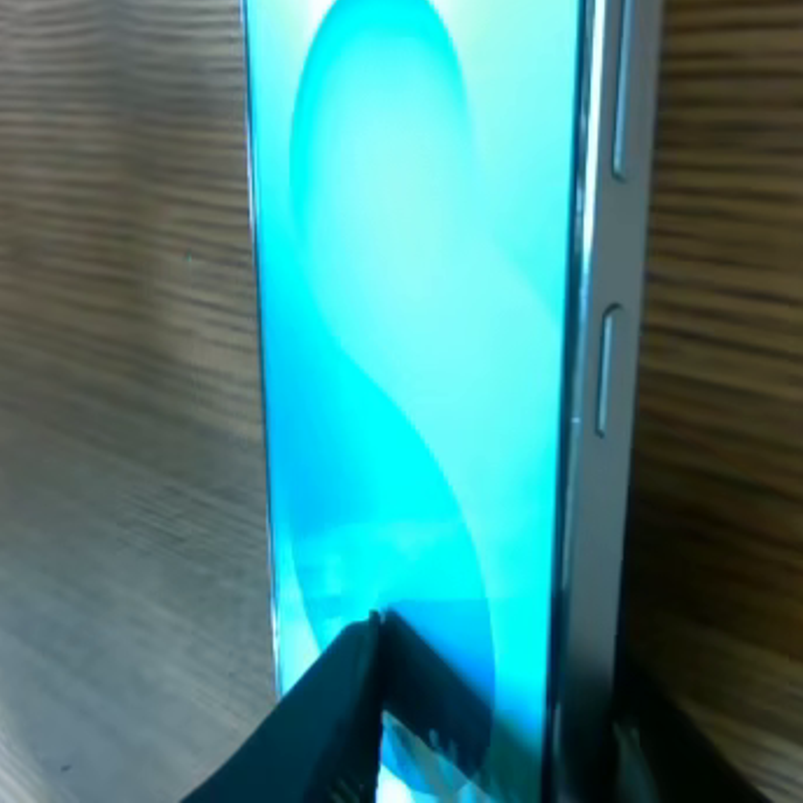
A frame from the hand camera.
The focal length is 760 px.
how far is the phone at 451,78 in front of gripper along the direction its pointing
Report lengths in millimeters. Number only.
6
